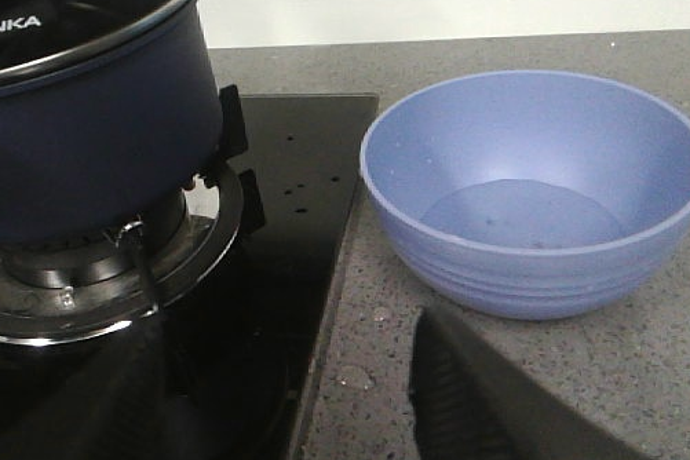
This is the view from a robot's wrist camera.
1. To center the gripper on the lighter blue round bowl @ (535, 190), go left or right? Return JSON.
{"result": "right"}
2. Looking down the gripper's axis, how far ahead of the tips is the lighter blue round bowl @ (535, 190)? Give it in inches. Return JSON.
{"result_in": 9.8}
